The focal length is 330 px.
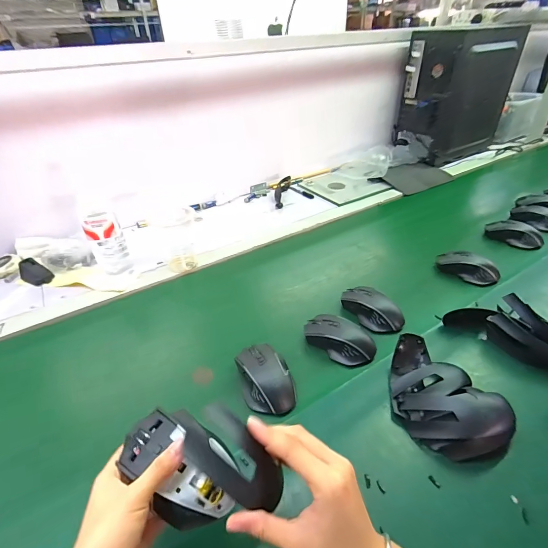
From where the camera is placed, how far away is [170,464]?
27.9 centimetres

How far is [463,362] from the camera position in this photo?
1.703ft

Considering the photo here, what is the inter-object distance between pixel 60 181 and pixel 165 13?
0.522 meters

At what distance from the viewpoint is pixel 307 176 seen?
44.48 inches

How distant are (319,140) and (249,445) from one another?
1.012 metres

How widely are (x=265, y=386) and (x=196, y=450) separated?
0.201m

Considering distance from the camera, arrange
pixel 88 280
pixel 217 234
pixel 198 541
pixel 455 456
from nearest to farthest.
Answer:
pixel 198 541 → pixel 455 456 → pixel 88 280 → pixel 217 234

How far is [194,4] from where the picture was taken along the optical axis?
0.905 m

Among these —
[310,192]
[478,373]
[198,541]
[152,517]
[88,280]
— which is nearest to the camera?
[152,517]

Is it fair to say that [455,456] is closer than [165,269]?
Yes

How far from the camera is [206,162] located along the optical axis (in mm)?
965

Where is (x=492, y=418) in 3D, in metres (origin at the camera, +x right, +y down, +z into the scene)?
(0.256, 0.170, 0.390)

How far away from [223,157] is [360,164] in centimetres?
50.4

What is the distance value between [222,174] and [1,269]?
0.591 meters

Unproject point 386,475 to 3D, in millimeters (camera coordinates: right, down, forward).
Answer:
(129, 231, 381)

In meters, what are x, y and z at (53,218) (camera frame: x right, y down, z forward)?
(-0.539, -0.136, 0.813)

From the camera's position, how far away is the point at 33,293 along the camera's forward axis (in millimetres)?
690

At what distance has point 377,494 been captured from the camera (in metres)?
0.368

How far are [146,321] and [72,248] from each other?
24.8 centimetres

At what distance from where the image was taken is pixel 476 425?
1.270 ft

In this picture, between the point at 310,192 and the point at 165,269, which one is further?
the point at 310,192

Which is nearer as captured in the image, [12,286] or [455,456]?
[455,456]

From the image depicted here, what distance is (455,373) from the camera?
0.464m
